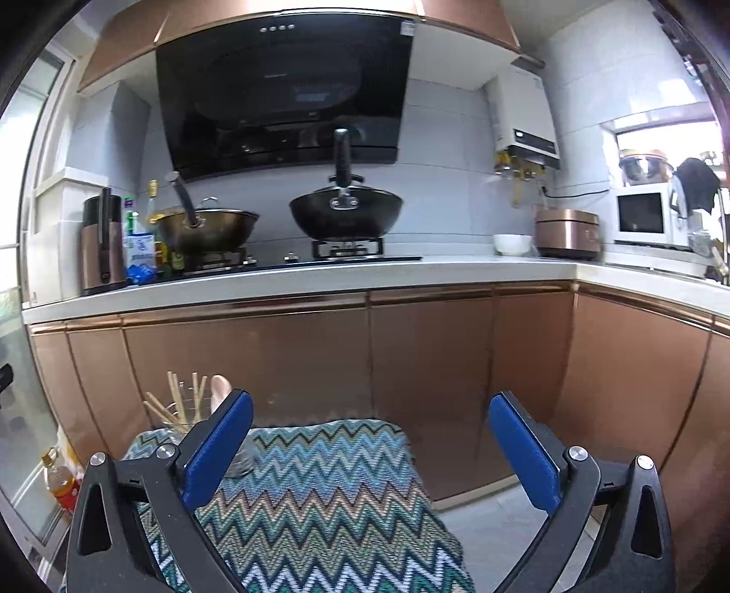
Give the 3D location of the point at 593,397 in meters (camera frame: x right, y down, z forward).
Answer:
(0.622, 0.243, 0.578)

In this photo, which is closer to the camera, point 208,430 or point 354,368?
point 208,430

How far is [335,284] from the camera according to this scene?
514mm

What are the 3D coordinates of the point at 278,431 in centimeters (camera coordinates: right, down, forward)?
(-19.8, 25.7, 53.8)

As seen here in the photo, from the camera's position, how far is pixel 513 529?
611 millimetres

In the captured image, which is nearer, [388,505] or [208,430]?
[208,430]

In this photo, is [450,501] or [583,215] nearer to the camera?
[450,501]

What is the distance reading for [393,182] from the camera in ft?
3.449

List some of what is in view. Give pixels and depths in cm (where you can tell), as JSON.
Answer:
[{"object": "microwave", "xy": [641, 219]}, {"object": "counter", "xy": [273, 278], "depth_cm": 49.0}, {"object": "chopsticks", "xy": [175, 402], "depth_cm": 39.7}, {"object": "spoon", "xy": [218, 387], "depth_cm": 39.7}, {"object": "oil bottle", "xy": [61, 479]}, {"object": "rice cooker", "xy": [565, 233], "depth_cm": 92.7}]

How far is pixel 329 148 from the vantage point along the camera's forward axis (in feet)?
3.000

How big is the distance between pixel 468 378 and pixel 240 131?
106.3cm

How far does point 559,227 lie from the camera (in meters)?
0.951

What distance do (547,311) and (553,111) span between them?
129.0cm

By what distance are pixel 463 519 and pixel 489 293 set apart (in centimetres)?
73.1

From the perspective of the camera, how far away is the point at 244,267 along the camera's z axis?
0.572 meters

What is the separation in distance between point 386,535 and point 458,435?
0.425m

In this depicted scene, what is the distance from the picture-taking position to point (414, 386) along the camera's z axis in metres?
0.605

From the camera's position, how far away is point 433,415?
63.4 centimetres
